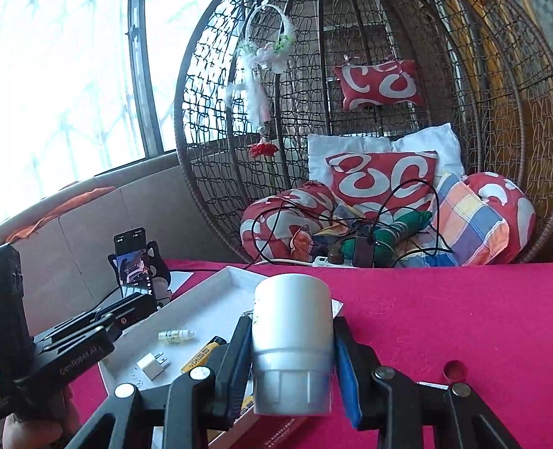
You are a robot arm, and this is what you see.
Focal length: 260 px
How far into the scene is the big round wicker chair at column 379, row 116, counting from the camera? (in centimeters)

around 93.4 centimeters

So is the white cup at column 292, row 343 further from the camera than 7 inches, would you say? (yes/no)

no

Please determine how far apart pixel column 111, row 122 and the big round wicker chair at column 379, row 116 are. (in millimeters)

around 1014 millimeters

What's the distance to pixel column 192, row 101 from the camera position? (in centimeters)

around 64.1 centimeters

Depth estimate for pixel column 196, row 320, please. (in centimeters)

around 41.4 centimeters

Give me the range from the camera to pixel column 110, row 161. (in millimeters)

around 767 millimeters

